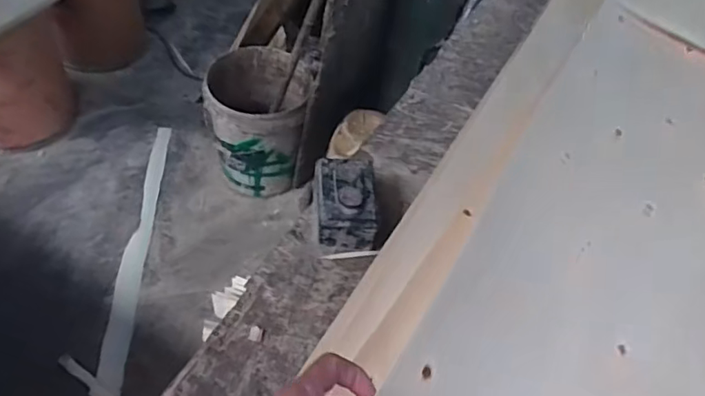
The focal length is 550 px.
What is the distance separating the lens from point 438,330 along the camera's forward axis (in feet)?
1.420

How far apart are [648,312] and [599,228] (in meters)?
0.107

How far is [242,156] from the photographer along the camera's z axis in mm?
1607

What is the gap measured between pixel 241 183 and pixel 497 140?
115.2cm

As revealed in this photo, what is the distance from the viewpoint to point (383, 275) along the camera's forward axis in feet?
2.057

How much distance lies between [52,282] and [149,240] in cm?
27.6

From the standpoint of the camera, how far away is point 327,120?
1.558 meters

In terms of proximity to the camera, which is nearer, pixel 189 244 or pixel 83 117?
pixel 189 244

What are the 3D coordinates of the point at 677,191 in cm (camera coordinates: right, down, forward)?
(44.2, -0.8, 75.5)

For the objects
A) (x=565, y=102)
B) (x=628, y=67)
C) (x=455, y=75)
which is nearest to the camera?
(x=565, y=102)

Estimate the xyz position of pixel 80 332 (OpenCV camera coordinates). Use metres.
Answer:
(-0.695, 0.346, 1.396)

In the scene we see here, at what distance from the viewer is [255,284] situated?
658 mm

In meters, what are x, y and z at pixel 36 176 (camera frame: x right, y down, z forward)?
(-0.968, -0.065, 1.670)

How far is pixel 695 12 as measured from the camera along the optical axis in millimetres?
1025

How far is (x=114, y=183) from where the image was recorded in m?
1.713

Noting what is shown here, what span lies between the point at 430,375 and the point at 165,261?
4.305 ft

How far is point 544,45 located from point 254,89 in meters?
1.058

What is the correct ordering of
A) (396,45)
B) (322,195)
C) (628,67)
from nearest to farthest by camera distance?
1. (322,195)
2. (628,67)
3. (396,45)

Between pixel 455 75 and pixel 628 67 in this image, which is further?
pixel 455 75

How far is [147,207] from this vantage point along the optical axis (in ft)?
5.469

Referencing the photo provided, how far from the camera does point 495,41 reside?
1.033 meters

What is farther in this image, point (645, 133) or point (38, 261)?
point (38, 261)

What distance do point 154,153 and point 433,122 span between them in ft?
3.954
